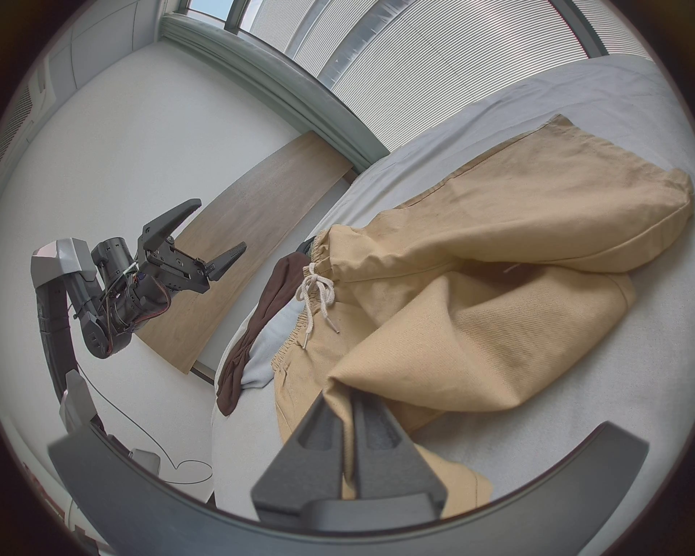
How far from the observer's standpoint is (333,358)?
17.7 cm

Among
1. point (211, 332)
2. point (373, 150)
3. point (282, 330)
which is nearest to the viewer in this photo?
point (282, 330)

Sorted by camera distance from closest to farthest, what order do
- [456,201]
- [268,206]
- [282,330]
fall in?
[456,201], [282,330], [268,206]

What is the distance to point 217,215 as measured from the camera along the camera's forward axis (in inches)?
29.36

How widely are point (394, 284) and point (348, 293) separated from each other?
0.347 ft

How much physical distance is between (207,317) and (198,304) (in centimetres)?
6.8

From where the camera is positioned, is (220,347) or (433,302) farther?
(220,347)

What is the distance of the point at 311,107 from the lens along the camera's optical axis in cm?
86.3

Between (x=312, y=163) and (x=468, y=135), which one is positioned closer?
(x=468, y=135)

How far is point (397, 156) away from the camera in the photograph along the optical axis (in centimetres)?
69.2

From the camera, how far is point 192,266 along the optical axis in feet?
0.69

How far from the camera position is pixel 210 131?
2.450 ft

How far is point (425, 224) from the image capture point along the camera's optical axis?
0.661 ft

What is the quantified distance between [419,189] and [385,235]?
12.8 cm

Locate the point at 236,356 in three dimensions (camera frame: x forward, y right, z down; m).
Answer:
(0.355, -0.240, 0.169)

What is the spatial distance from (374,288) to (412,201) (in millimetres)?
232

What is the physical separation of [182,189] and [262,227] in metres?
0.47

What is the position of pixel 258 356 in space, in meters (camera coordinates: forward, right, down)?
(0.311, -0.163, 0.144)

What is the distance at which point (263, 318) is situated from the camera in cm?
40.7

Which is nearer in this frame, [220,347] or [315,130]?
[220,347]

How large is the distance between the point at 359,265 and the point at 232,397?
382 millimetres

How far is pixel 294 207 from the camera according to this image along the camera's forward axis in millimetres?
933

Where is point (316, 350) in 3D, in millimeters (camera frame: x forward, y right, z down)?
(202, -34, 82)
